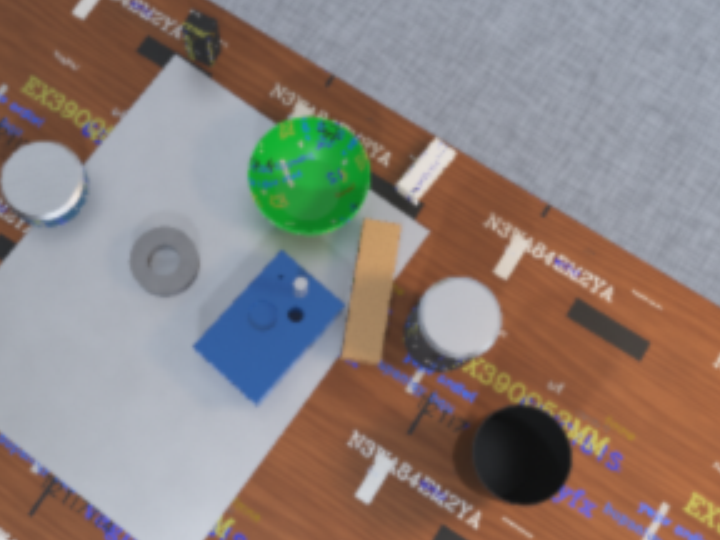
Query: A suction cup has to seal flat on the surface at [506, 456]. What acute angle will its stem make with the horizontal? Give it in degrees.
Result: 90°.
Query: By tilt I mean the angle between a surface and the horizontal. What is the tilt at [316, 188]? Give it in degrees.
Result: 0°.
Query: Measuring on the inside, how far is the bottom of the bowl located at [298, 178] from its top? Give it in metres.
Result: 0.047 meters.
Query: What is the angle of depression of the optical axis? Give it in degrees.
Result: 76°.
